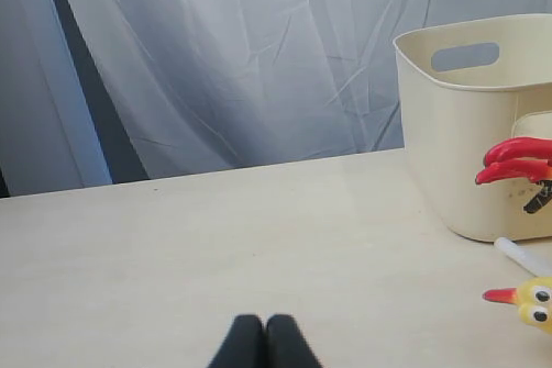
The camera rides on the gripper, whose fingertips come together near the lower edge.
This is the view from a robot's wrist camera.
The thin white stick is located 0.383 metres from the end effector's fingertips.
